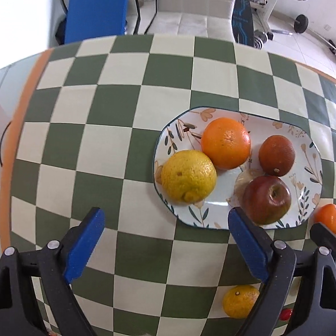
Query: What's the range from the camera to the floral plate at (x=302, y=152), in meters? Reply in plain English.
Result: In this image, the depth of the floral plate at (x=302, y=152) is roughly 0.220 meters.
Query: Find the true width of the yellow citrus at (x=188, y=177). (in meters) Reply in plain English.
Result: To fit around the yellow citrus at (x=188, y=177), the fingers should spread 0.060 meters.
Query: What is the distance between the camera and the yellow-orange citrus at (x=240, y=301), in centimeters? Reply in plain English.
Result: The distance between the lens and the yellow-orange citrus at (x=240, y=301) is 15.8 centimeters.
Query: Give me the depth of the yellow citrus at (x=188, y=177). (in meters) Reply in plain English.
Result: Seen from the camera, the yellow citrus at (x=188, y=177) lies at a depth of 0.167 meters.
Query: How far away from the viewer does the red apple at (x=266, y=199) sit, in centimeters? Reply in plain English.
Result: The camera sees the red apple at (x=266, y=199) at a depth of 16.8 centimeters.
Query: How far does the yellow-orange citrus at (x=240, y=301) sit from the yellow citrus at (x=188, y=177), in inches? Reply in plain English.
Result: Measured point to point, the yellow citrus at (x=188, y=177) and the yellow-orange citrus at (x=240, y=301) are 7.4 inches apart.
